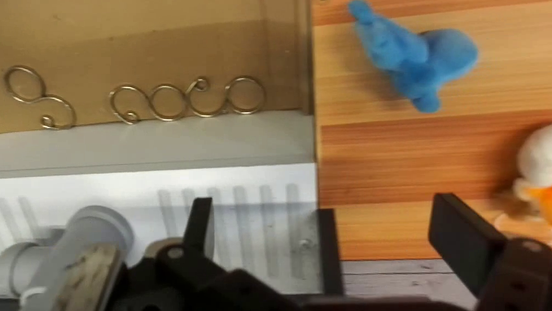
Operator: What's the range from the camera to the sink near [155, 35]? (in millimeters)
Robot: 355 mm.
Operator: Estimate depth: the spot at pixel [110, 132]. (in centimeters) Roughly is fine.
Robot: 37 cm.
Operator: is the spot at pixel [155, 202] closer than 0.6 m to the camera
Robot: Yes.
